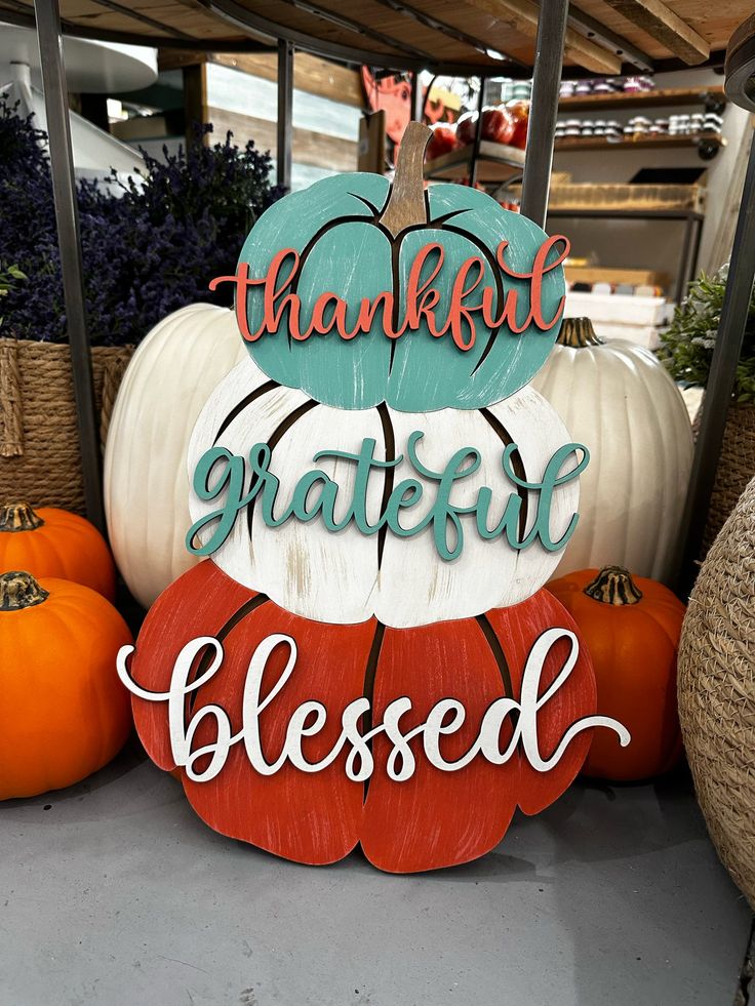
The vector from the teal pumpkin cutout @ [381, 262] to the wooden pumpkin sign @ [374, 539] has a length of 22.6 cm.
Between the orange artificial pumpkin @ [628, 667] and the orange pumpkin cutout @ [341, 679], the distance is 26.8 cm.
The depth of the wooden pumpkin sign @ [374, 539] is 86.7 cm.
The spot at pixel [3, 178] appears at a camera distance of 123.8 cm.
The spot at pixel [87, 634] lies at a distance from the spot at pixel [3, 178] of about 61.9 cm.
The orange artificial pumpkin @ [628, 667] is at a depth of 94.6 cm.
Along the camera's viewing axis, the orange pumpkin cutout @ [341, 679] is 86.7 cm out.
